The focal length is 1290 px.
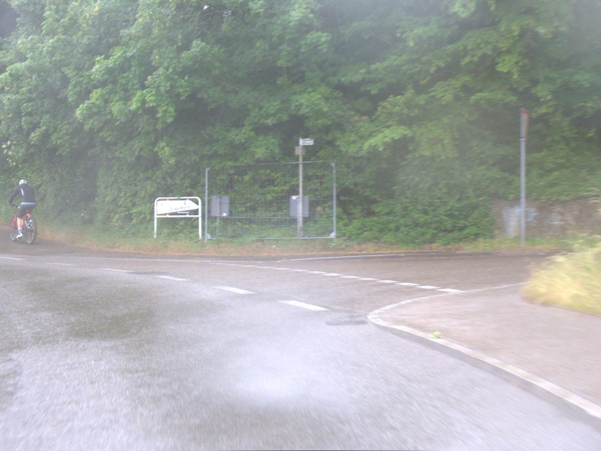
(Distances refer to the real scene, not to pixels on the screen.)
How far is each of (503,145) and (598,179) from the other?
2261 mm

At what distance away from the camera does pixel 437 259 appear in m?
26.9

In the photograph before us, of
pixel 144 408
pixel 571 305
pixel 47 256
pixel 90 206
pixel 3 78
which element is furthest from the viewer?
pixel 3 78

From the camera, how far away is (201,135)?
1238 inches

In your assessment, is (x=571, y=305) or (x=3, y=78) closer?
(x=571, y=305)

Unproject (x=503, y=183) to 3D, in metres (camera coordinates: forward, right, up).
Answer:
(29.15, 4.61, 0.94)

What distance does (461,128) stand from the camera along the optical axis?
29349mm

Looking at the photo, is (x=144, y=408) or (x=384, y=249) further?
(x=384, y=249)

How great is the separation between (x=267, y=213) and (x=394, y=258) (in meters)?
5.17

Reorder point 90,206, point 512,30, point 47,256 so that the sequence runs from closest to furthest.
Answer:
point 512,30
point 47,256
point 90,206

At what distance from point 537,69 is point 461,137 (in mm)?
2315

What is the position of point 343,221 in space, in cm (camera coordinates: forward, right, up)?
(3034, 100, 9)

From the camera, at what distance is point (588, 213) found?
95.0 feet

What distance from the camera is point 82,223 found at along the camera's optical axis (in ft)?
120

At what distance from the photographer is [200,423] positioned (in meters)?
8.77

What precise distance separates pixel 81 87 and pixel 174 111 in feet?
16.1

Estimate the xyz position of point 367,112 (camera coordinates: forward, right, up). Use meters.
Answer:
(29.98, 1.57, 2.62)

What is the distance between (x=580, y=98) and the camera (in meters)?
28.9

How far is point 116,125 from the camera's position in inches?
1303

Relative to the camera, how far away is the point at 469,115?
2914 centimetres

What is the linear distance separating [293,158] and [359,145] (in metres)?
2.26

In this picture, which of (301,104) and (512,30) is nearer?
(512,30)

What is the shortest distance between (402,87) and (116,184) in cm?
869
